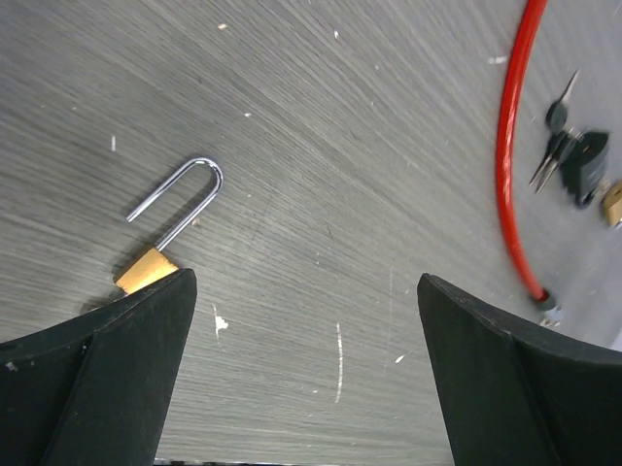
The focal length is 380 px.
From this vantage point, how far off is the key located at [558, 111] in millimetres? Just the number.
363
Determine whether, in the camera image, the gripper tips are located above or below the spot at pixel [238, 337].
above
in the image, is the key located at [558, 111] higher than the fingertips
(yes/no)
yes
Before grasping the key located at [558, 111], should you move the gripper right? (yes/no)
yes
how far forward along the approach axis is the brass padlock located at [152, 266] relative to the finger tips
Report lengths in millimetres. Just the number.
29
